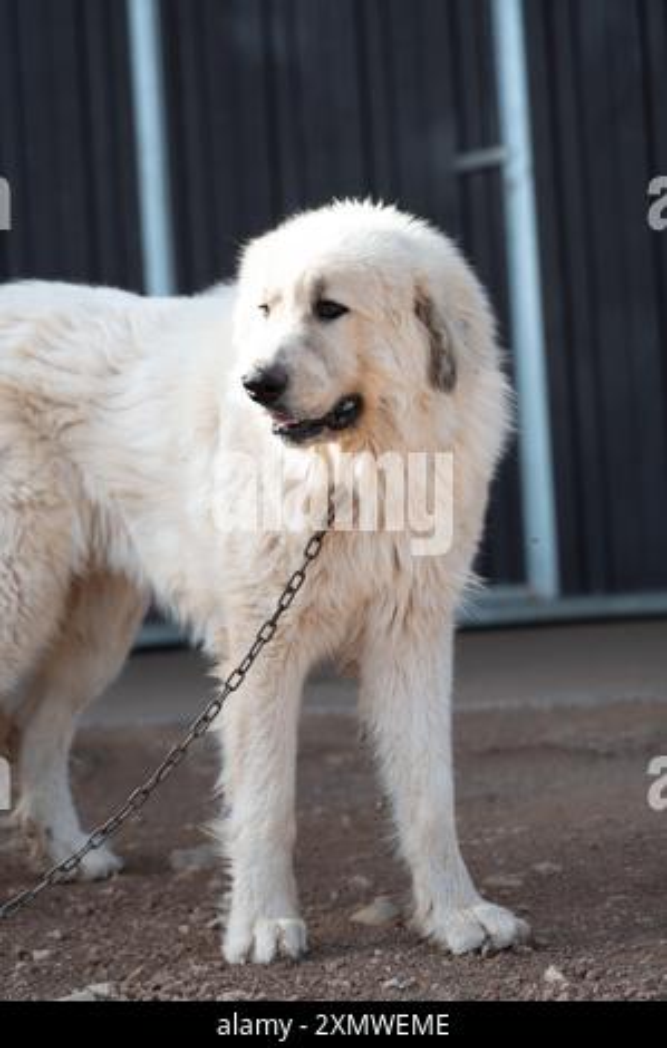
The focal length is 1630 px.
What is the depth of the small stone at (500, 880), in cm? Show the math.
Edges: (482, 881), (523, 881)
Physical span ≈ 10.8 cm
Apparent span = 523 - 482 = 41 px
Depth = focal length * physical span / apparent span = 1630 * 10.8 / 41 = 429.4 cm
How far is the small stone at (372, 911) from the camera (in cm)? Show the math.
Edges: (352, 922), (391, 897)
Physical span ≈ 11.4 cm
Apparent span = sqrt((391 - 352)^2 + (922 - 897)^2) = 46 px
Depth = focal length * physical span / apparent span = 1630 * 11.4 / 46 = 404.0 cm
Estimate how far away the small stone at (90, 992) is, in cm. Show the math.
Edges: (58, 999), (115, 996)
Physical span ≈ 12.3 cm
Apparent span = sqrt((115 - 58)^2 + (999 - 996)^2) = 57 px
Depth = focal length * physical span / apparent span = 1630 * 12.3 / 57 = 351.7 cm
